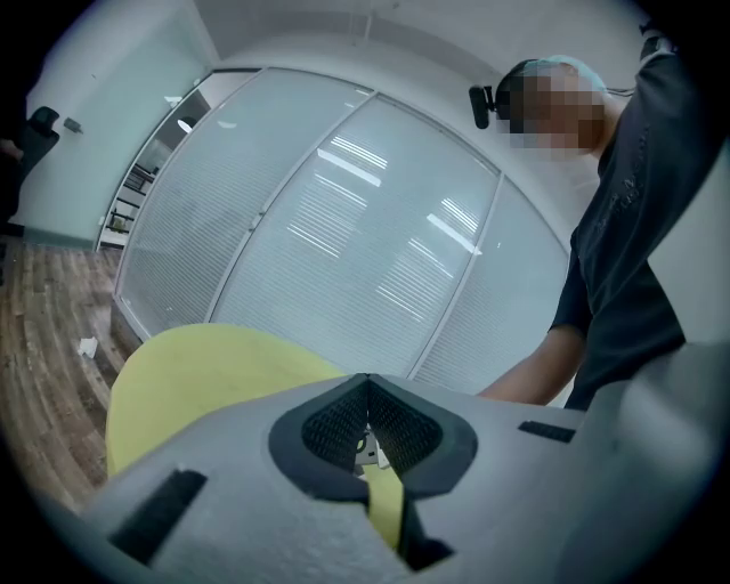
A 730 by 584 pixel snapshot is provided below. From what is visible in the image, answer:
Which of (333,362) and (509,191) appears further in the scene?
(509,191)

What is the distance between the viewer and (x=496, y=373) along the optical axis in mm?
878

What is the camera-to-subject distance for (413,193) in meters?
0.821

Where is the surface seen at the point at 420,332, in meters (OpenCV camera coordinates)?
(0.274, 0.214, 0.826)

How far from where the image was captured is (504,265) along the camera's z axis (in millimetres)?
878

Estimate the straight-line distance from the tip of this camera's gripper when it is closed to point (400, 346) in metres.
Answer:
0.759

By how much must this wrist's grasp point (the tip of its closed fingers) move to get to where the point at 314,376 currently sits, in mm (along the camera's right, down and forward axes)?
(-196, 268, 471)

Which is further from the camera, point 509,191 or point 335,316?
point 509,191

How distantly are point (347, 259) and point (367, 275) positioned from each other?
0.121 meters

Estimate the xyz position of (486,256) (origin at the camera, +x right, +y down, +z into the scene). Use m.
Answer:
(0.695, -0.195, 0.862)

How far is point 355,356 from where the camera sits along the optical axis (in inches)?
31.24

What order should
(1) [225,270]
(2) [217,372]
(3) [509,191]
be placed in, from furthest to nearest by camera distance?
(3) [509,191] > (1) [225,270] > (2) [217,372]

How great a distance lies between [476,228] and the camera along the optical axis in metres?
0.862

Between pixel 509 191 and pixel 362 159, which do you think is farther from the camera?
pixel 509 191

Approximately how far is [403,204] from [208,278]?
1.069 m

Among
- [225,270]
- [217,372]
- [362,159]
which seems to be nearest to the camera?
[217,372]

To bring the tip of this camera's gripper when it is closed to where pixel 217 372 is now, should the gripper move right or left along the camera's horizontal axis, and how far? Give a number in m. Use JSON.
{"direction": "left", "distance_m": 0.373}

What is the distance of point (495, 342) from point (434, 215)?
833 millimetres

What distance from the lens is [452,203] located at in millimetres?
845

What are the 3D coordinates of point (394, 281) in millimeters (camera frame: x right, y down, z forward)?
(136, -42, 811)

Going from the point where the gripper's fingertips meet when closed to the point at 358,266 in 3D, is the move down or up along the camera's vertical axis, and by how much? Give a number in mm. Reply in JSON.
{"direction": "up", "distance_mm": 163}

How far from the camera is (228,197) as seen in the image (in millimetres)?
698

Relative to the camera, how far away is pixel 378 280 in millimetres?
803

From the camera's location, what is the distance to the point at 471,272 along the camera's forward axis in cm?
85.0

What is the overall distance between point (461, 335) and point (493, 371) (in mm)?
386

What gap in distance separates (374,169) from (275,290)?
0.795 m

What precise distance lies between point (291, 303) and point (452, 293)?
80.2cm
